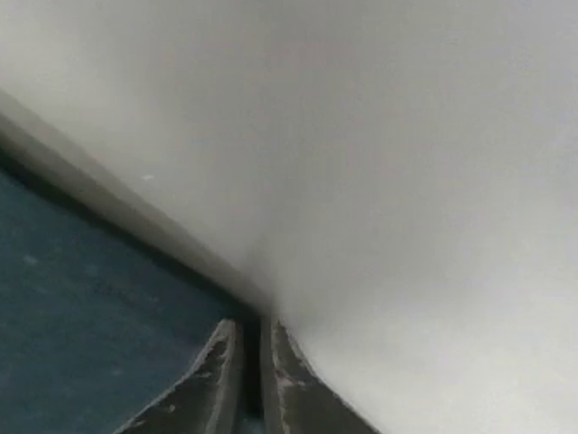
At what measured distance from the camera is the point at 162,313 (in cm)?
15.0

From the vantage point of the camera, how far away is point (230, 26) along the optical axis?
118mm

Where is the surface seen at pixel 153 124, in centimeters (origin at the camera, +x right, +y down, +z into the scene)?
(-2.6, -1.8, 13.0)

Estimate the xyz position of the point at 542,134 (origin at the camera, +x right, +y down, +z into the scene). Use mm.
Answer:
(44, -14, 119)

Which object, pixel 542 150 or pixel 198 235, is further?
pixel 198 235

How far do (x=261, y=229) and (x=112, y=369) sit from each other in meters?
0.054

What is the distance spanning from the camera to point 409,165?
0.414 feet

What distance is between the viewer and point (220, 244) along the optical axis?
0.142 meters

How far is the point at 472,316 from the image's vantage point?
0.464 ft

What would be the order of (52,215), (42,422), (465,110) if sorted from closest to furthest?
1. (465,110)
2. (52,215)
3. (42,422)

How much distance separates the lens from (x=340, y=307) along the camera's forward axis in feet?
0.477

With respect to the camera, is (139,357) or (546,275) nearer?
(546,275)

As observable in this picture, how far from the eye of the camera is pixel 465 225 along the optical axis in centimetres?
13.1

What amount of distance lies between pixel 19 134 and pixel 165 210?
0.033 meters

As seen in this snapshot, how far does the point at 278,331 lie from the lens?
0.428 feet

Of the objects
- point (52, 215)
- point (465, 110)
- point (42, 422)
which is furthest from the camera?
point (42, 422)

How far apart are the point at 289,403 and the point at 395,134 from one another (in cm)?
5.4

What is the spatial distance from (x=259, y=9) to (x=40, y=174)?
0.059m

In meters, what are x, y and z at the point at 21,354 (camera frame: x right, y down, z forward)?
(-0.064, 0.033, 0.158)

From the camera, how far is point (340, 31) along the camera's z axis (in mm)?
115

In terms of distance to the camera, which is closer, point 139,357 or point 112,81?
point 112,81

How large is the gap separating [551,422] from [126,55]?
0.122 m

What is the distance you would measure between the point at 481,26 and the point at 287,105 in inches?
1.40
